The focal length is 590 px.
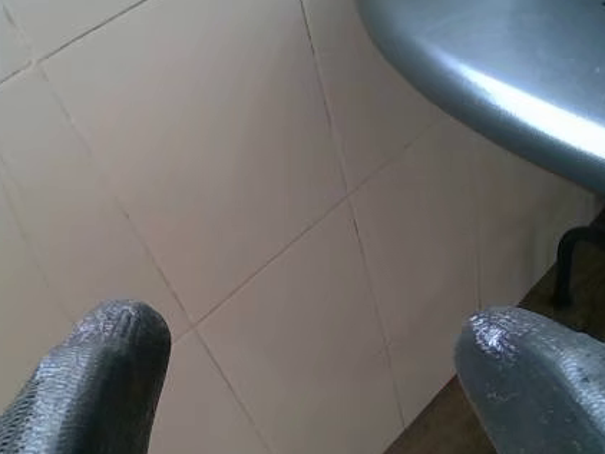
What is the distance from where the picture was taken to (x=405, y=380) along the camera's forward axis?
2.675ft

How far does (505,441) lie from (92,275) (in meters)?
0.362

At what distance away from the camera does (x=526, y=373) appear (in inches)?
3.14

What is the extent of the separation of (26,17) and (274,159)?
21.8 centimetres

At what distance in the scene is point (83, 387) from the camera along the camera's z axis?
6.8 centimetres

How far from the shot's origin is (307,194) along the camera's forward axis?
0.531m

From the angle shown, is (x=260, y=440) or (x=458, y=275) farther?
(x=458, y=275)

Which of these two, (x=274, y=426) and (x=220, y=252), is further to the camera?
(x=274, y=426)

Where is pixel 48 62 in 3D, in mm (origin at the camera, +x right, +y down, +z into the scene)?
(-146, -94, 334)

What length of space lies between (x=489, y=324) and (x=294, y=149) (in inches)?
16.33

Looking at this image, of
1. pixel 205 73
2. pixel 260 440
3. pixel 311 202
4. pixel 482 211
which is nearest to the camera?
pixel 205 73

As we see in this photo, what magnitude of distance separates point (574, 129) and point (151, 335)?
14.8cm

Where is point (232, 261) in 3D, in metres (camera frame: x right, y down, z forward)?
(-0.059, 0.030, 0.496)

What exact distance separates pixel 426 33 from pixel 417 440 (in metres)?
0.724

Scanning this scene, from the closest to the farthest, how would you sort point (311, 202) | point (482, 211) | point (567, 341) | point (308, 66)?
point (567, 341) < point (308, 66) < point (311, 202) < point (482, 211)

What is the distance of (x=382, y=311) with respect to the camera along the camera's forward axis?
710 millimetres

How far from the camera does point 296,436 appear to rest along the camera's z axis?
0.682 m

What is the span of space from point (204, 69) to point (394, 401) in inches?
22.80

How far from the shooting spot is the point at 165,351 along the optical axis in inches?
3.88

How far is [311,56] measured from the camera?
471 mm

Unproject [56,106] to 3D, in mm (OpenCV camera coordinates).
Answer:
(-146, -71, 346)

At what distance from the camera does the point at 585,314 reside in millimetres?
912

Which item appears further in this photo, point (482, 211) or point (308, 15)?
point (482, 211)
